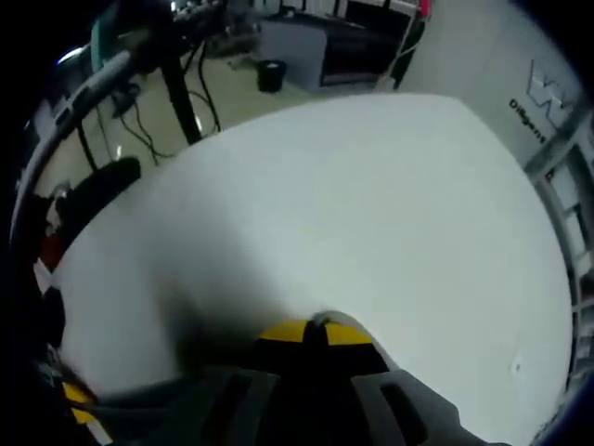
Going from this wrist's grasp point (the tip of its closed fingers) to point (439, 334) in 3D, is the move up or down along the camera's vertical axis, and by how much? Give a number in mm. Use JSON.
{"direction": "down", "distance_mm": 32}

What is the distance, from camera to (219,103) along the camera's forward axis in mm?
1416

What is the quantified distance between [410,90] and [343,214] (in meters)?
2.492

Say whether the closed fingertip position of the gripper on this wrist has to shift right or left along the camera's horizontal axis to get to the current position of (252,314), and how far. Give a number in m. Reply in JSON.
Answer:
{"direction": "left", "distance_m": 0.049}

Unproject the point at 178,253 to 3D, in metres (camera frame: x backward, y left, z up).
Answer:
(-0.128, 0.102, -0.016)

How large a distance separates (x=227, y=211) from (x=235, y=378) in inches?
4.88

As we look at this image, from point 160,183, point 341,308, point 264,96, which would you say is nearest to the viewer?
point 341,308

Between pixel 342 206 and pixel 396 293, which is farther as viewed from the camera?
pixel 342 206

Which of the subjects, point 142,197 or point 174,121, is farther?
point 174,121

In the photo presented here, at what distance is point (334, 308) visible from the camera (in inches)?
5.09

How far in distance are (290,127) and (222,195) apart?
0.111 m

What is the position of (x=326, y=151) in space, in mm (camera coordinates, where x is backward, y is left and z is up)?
(-187, -17, 81)

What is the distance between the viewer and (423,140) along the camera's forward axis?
0.754ft

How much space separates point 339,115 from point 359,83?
2.112m

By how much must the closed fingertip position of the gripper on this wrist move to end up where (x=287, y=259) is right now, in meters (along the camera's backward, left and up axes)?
(-0.012, 0.027, 0.036)

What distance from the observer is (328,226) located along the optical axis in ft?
0.504

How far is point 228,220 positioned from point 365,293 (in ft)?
0.385

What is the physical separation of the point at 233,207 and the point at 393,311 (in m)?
0.150

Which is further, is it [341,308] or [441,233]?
[441,233]

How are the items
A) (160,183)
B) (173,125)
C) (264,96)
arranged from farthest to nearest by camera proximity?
(264,96) > (173,125) > (160,183)

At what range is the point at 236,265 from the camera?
132mm

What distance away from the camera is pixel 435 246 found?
159 millimetres

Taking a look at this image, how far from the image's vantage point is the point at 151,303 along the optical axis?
4.26 inches

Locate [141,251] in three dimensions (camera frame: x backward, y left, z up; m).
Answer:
(-0.123, 0.144, -0.016)

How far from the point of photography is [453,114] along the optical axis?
1.059 feet

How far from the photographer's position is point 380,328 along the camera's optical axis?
12.6cm

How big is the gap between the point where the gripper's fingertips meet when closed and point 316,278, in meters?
0.025
